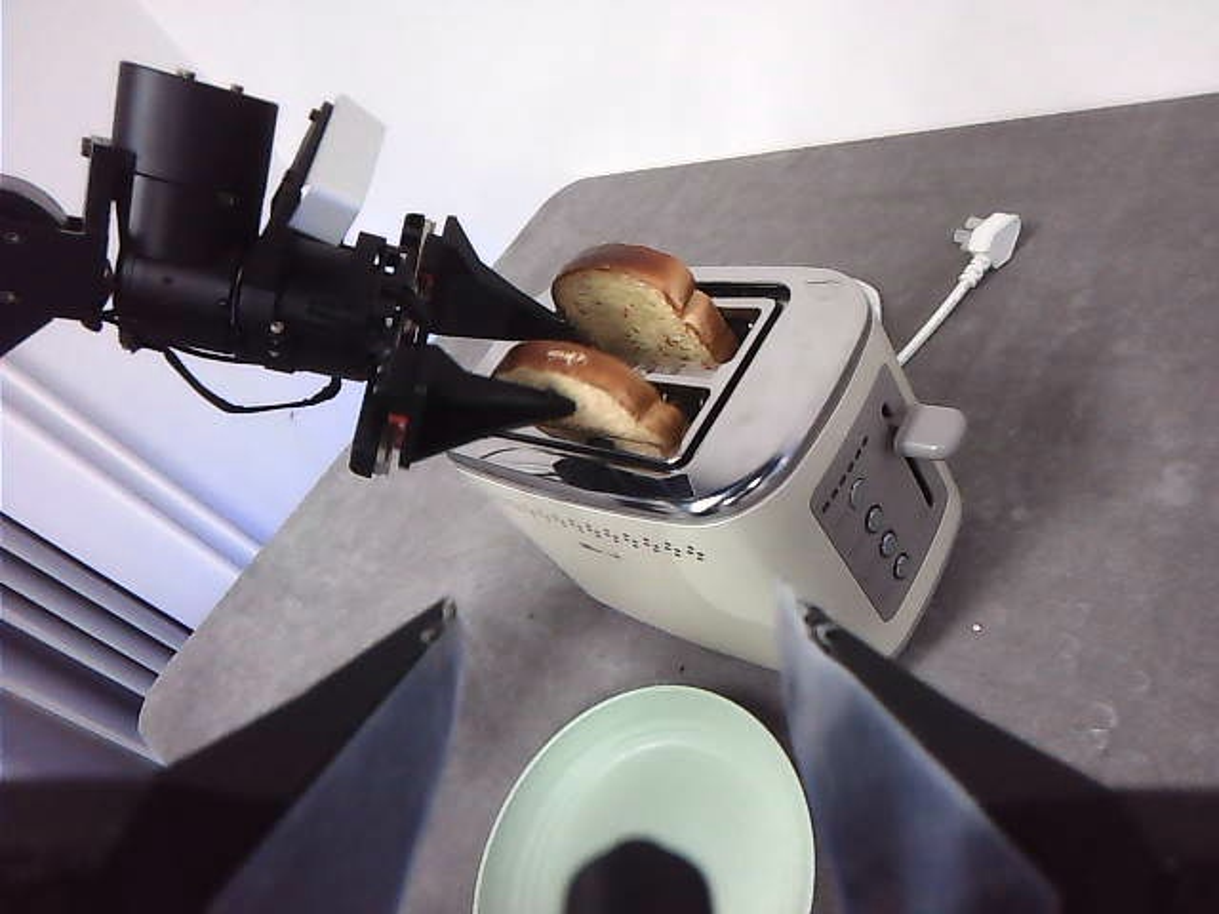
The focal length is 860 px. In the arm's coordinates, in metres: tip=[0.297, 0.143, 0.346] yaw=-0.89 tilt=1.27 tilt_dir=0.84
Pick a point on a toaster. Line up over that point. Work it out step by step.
Toaster: at (806, 480)
Where the gripper would land: below the image
Error right in the image: about 0.007 m
Error up in the image: about 0.185 m
Image right, in the arm's axes = (cos(yaw), sin(yaw)) = (cos(-0.89), sin(-0.89)) = (0.629, -0.777)
Image up, in the arm's axes = (-sin(yaw), cos(yaw)) = (0.777, 0.629)
Move = error right * image right + error up * image up = 0.007 * (0.629, -0.777) + 0.185 * (0.777, 0.629) = (0.148, 0.111) m
Goal = tip + move = (0.297, 0.143) + (0.148, 0.111) = (0.445, 0.254) m
Distance to move = sqrt(0.148^2 + 0.111^2) = 0.185 m
Already lined up (within 0.02 m)? 0.185 >= 0.02, so no
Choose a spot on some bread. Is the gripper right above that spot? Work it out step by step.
Bread: at (619, 408)
Where the gripper would land: below the image
Error right in the image: about -0.062 m
Error up in the image: about 0.229 m
Image right, in the arm's axes = (cos(yaw), sin(yaw)) = (cos(-0.89), sin(-0.89)) = (0.629, -0.777)
Image up, in the arm's axes = (-sin(yaw), cos(yaw)) = (0.777, 0.629)
Move = error right * image right + error up * image up = -0.062 * (0.629, -0.777) + 0.229 * (0.777, 0.629) = (0.139, 0.192) m
Goal = tip + move = (0.297, 0.143) + (0.139, 0.192) = (0.436, 0.335) m
Distance to move = sqrt(0.139^2 + 0.192^2) = 0.237 m
Lined up (within 0.02 m)? 0.237 >= 0.02, so no
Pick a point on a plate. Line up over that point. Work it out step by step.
Plate: at (671, 766)
Where the gripper would land: below the image
Error right in the image: about -0.133 m
Error up in the image: about 0.176 m
Image right, in the arm's axes = (cos(yaw), sin(yaw)) = (cos(-0.89), sin(-0.89)) = (0.629, -0.777)
Image up, in the arm's axes = (-sin(yaw), cos(yaw)) = (0.777, 0.629)
Move = error right * image right + error up * image up = -0.133 * (0.629, -0.777) + 0.176 * (0.777, 0.629) = (0.053, 0.214) m
Goal = tip + move = (0.297, 0.143) + (0.053, 0.214) = (0.350, 0.357) m
Distance to move = sqrt(0.053^2 + 0.214^2) = 0.220 m
Already lined up (within 0.02 m)? 0.220 >= 0.02, so no
